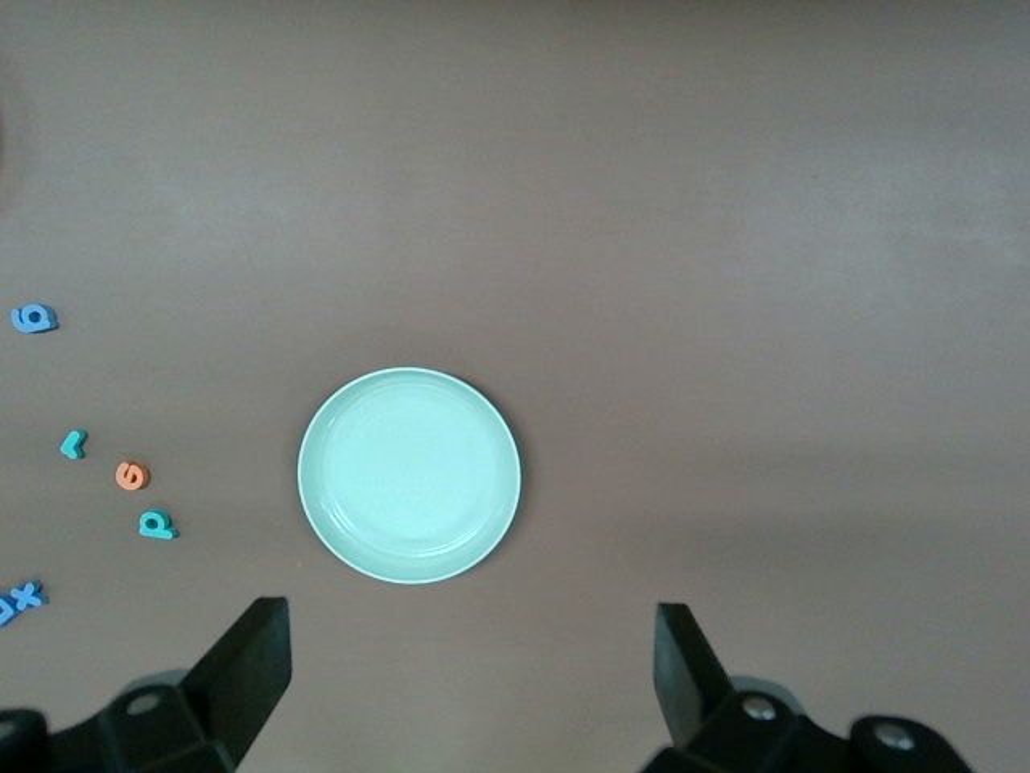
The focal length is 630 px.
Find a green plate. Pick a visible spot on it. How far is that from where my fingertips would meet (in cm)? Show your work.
Where the fingertips would meet: at (478, 615), depth: about 16.4 cm
Green plate: at (409, 474), depth: about 57.4 cm
Ahead = object depth - fingertip depth = 57.4 - 16.4 = 41.0 cm
Right of the fingertips: about -9.0 cm
Down from the fingertips: about 1.9 cm
Straight-line distance = sqrt(ahead^2 + right^2 + down^2) = sqrt(41.0^2 + (-9.0)^2 + 1.9^2) = 42.0 cm
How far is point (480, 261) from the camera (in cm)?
55.2
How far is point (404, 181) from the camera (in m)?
0.543
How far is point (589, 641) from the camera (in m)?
0.599
